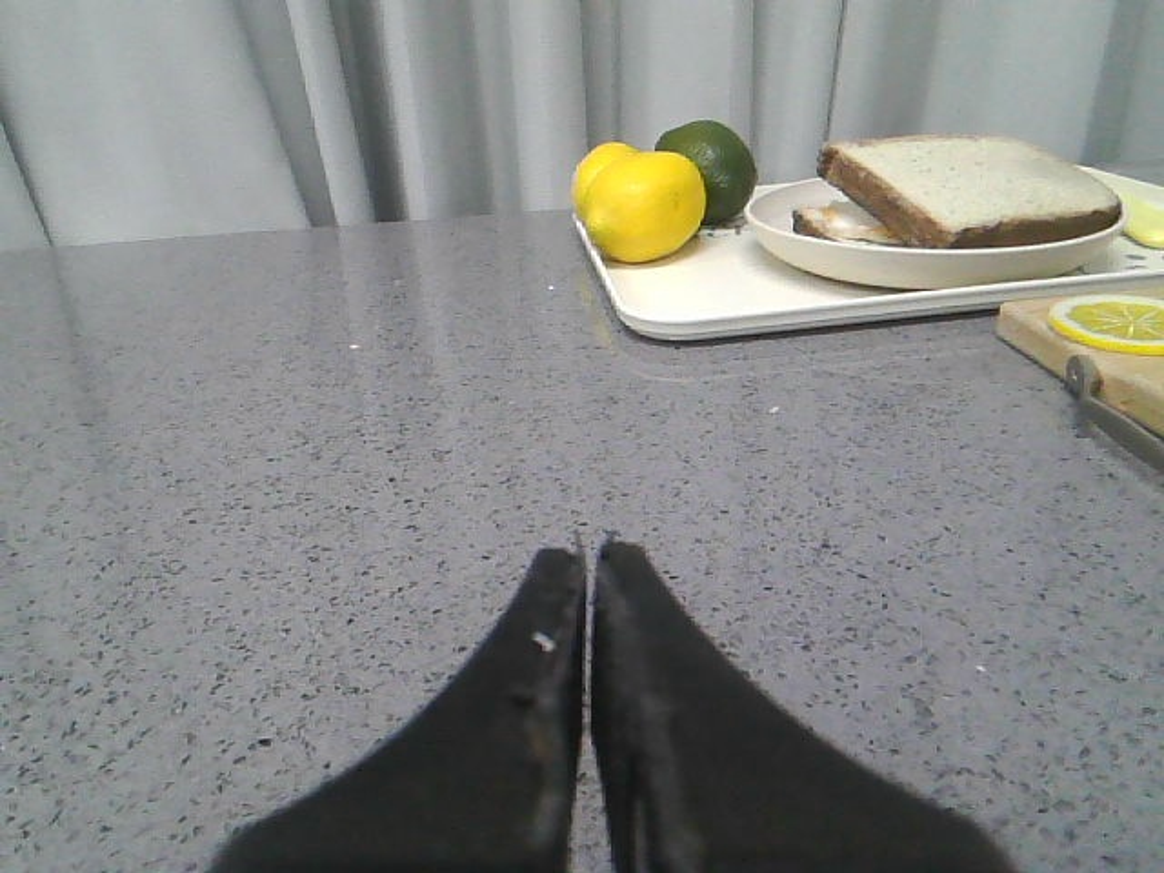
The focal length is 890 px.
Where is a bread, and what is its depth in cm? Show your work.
Pixel: (943, 191)
Edge pixels: (842, 191), (1112, 191)
Size in pixels = 1112 - 842 = 270 px
Actual size ≈ 14.0 cm
Depth = focal length * actual size / size in pixels = 890 * 14.0 / 270 = 46.1 cm
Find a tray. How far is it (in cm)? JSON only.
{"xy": [721, 286], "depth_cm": 48.3}
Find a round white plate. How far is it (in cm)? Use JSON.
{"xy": [850, 262], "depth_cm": 44.2}
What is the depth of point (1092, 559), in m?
0.250
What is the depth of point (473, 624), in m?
0.241
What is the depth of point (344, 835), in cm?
5.8
